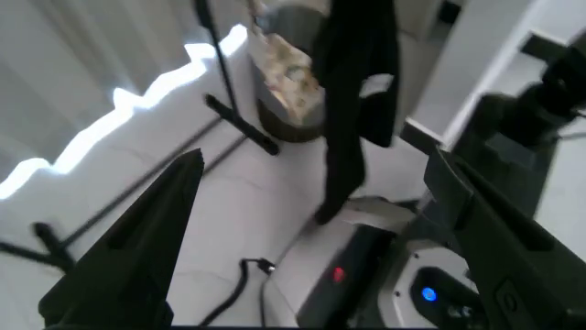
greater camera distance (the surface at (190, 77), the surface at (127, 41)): surface at (190, 77)
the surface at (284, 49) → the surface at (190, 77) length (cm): 78.2
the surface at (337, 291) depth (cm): 63.0
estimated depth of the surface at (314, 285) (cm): 63.3
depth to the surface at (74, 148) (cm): 110.7
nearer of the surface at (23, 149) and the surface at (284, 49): surface at (284, 49)
